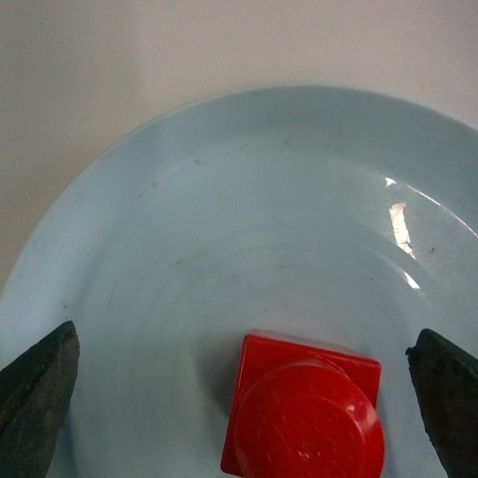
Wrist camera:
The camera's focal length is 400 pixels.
**Question:** Ignoring left-right and up-down, how far ahead of the fingers along the approach axis is the blue plate at <181, 249>? No need to be exact.
**Answer:** 4 cm

**Question:** Right or left: which way to slide the gripper toward the red block at <306, 418>?
**Answer:** right

**Question:** Determine the left-right offset of the blue plate at <181, 249> from the fingertips. No need to be exact.
**Answer:** left: 2 cm

**Question:** If I'm looking through this camera, how far away is the red block at <306, 418>? No need to be exact.
**Answer:** 8 cm

